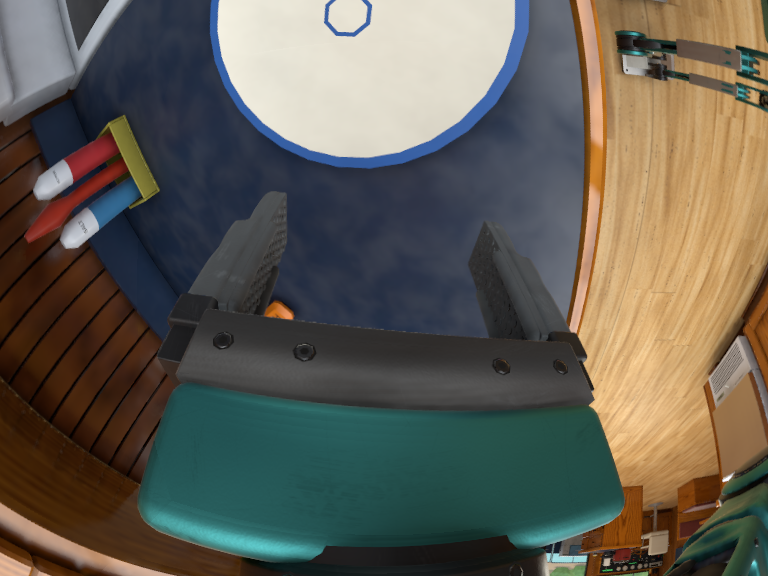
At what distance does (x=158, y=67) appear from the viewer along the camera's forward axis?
226mm

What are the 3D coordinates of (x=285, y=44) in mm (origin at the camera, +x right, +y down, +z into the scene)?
(-79, -195, 191)

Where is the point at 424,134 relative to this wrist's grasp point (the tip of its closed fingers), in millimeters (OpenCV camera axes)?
(29, -82, 56)

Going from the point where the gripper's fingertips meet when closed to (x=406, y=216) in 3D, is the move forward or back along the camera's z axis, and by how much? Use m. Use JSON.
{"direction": "forward", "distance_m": 0.128}

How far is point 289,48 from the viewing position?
19.3 centimetres

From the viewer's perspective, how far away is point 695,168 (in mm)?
709

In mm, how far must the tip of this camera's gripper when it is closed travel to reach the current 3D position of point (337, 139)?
127

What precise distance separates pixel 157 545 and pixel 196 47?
0.555m

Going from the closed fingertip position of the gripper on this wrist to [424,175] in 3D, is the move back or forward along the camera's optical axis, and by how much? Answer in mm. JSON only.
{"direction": "forward", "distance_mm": 95}

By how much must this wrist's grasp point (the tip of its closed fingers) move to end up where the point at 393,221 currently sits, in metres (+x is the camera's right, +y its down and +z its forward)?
(0.009, -0.033, 0.136)

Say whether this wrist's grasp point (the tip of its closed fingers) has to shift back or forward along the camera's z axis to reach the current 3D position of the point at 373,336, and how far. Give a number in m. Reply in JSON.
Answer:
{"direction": "back", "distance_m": 0.083}

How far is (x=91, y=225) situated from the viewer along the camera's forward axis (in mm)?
277

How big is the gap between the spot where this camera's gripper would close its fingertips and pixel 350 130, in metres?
0.125

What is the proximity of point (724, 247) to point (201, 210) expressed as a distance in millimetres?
1837

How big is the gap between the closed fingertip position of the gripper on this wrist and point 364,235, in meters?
0.161

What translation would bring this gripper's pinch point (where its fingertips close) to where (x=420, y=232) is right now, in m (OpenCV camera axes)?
(0.034, -0.023, 0.135)

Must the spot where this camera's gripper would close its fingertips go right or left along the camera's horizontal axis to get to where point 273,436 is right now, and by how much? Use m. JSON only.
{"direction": "left", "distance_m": 0.018}

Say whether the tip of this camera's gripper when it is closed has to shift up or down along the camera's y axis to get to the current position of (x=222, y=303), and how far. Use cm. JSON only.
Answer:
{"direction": "down", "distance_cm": 3.3}

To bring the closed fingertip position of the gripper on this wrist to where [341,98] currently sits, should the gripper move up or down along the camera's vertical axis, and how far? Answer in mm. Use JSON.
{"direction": "up", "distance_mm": 120}

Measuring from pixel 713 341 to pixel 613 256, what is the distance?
3.478 ft
